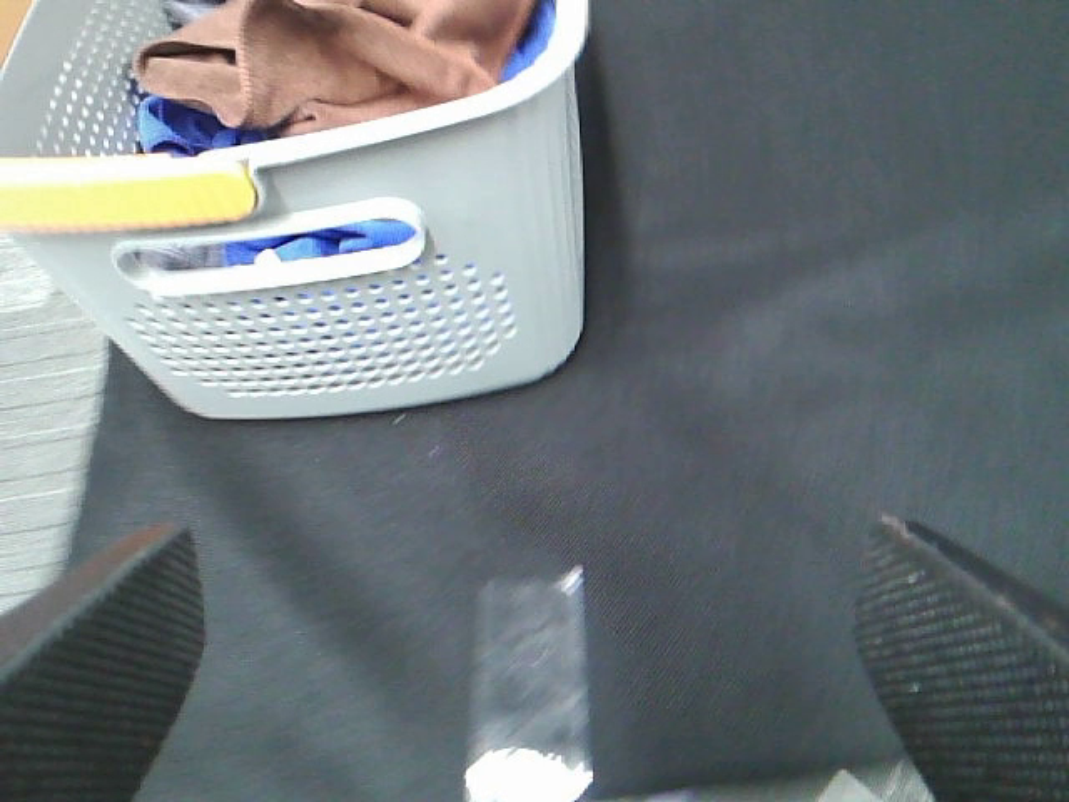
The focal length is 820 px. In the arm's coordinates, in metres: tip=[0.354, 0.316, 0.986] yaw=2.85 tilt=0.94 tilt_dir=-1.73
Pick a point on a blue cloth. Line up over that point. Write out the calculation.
Blue cloth: pixel (319, 243)
Spot straight below the gripper: (620, 776)
Offset right in the image ~ -0.134 m
Offset up in the image ~ 0.233 m
Image right, in the arm's axes = (cos(yaw), sin(yaw)) = (cos(2.85), sin(2.85)) = (-0.958, 0.287)
Image up, in the arm's axes = (-sin(yaw), cos(yaw)) = (-0.287, -0.958)
Move = offset right * image right + offset up * image up = -0.134 * (-0.958, 0.287) + 0.233 * (-0.287, -0.958) = (0.062, -0.262) m
New position = tip + move = (0.354, 0.316) + (0.062, -0.262) = (0.416, 0.054) m
Length of the move = sqrt(0.062**2 + (-0.262)**2) = 0.269 m
Already lined up (within 0.02 m)? 0.269 >= 0.02, so no
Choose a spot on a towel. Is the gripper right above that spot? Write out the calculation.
Towel: pixel (336, 50)
Spot straight below the gripper: (620, 776)
Offset right in the image ~ -0.126 m
Offset up in the image ~ 0.333 m
Image right, in the arm's axes = (cos(yaw), sin(yaw)) = (cos(2.85), sin(2.85)) = (-0.958, 0.287)
Image up, in the arm's axes = (-sin(yaw), cos(yaw)) = (-0.287, -0.958)
Move = offset right * image right + offset up * image up = -0.126 * (-0.958, 0.287) + 0.333 * (-0.287, -0.958) = (0.025, -0.355) m
New position = tip + move = (0.354, 0.316) + (0.025, -0.355) = (0.379, -0.039) m
Length of the move = sqrt(0.025**2 + (-0.355)**2) = 0.356 m
Lined up (within 0.02 m)? 0.356 >= 0.02, so no
